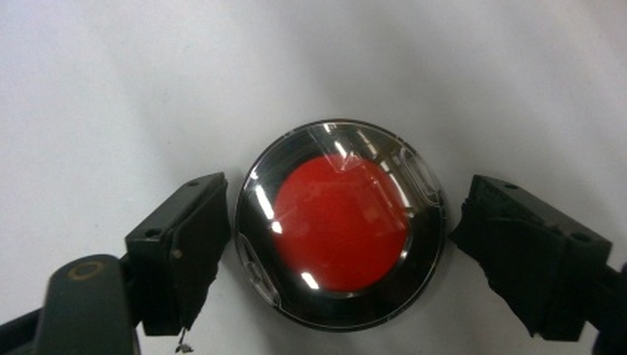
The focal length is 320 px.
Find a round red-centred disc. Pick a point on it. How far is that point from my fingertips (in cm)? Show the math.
Where the fingertips would meet: at (338, 195), depth ≈ 11.2 cm
Round red-centred disc: at (340, 219), depth ≈ 9.4 cm
Ahead = object depth - fingertip depth = 9.4 - 11.2 = -1.8 cm
Right of the fingertips ≈ -0.1 cm
Down from the fingertips ≈ 0.6 cm
Straight-line distance = sqrt(ahead^2 + right^2 + down^2) = sqrt((-1.8)^2 + (-0.1)^2 + 0.6^2) = 1.9 cm
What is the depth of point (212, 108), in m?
0.10
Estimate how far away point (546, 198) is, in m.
0.10
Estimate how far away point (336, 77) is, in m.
0.10
